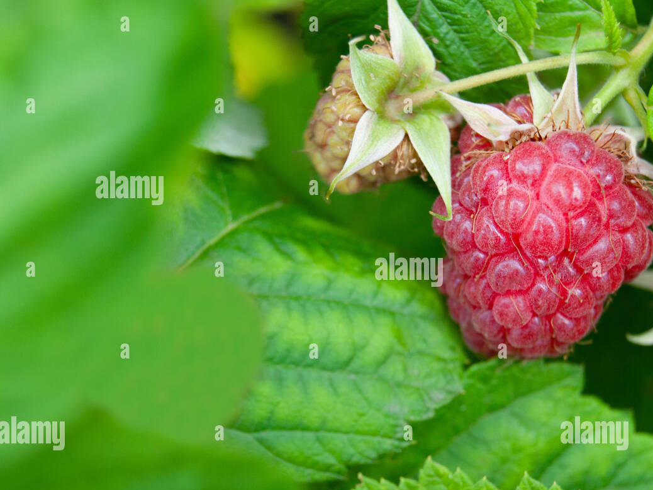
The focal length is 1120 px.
Would a 30 millimeters slot accommodate the ripe red raspberry at pixel (538, 237) widthwise?
=> yes
Would a 30 millimeters slot accommodate the unripe green raspberry at pixel (342, 130) widthwise?
=> yes
Could you work out the distance between the plant stem at pixel (507, 74) and the unripe green raspberry at pixel (342, 130)? No need to be exact.
=> about 17 millimeters
Report the depth value at the green sepal at pixel (433, 152). No need to be exact.
=> about 102 millimeters
